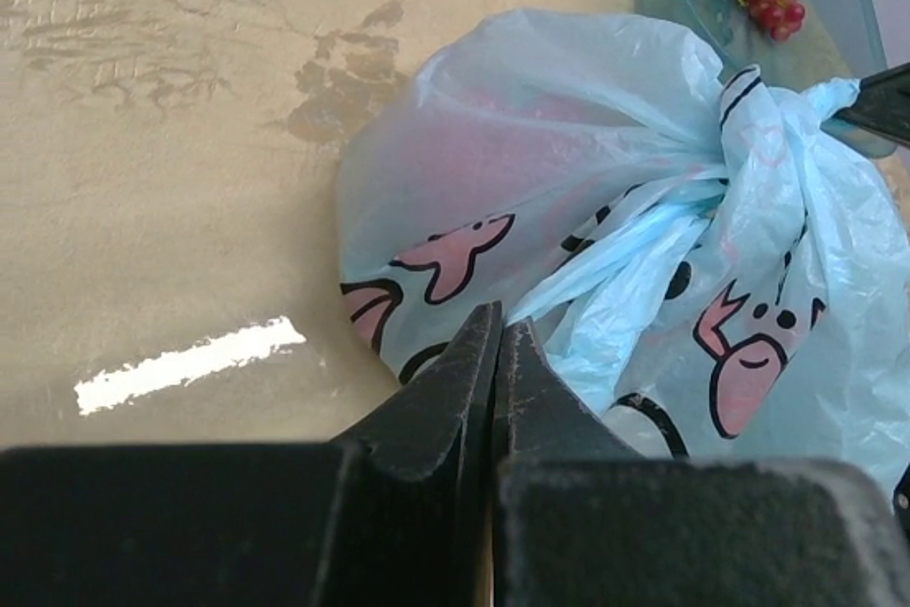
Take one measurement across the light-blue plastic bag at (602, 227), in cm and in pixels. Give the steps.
Actual size ≈ 22.0 cm
Opposite edges: (339, 185), (909, 278)
Apparent size = √((909 - 339)² + (278 - 185)²) = 578 px
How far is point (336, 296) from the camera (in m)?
0.285
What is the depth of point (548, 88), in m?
0.221
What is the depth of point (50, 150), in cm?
24.5
